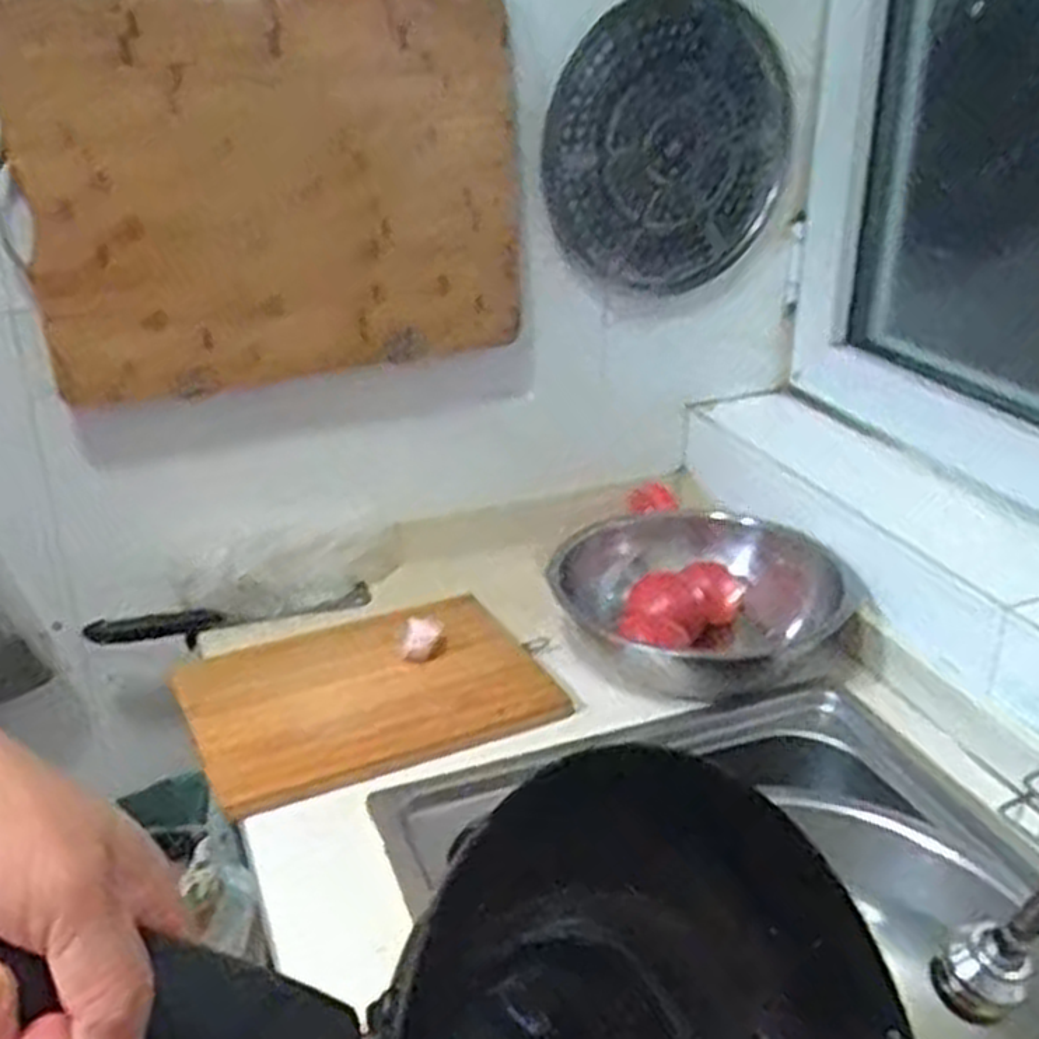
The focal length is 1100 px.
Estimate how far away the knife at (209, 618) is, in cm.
112.8
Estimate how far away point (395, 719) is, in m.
0.992
